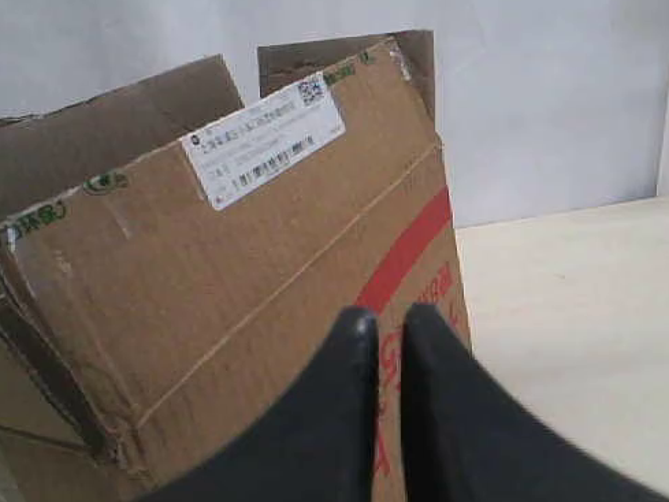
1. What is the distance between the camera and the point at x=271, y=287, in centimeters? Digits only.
25.7
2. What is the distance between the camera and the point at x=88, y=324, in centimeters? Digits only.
19.2
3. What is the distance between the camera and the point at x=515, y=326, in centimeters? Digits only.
54.4
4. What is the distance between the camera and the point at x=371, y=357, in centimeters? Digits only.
9.8
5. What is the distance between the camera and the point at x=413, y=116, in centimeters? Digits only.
37.4
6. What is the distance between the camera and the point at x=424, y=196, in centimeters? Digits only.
37.7
